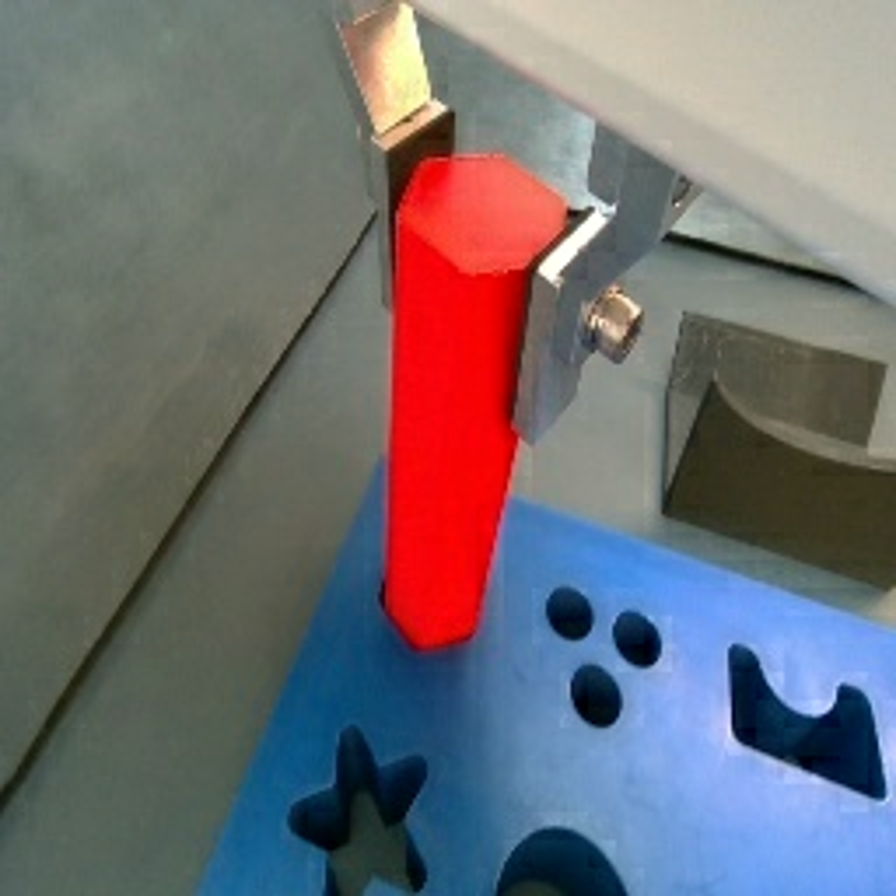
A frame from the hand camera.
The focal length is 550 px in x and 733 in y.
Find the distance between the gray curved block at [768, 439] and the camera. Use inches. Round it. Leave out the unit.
10
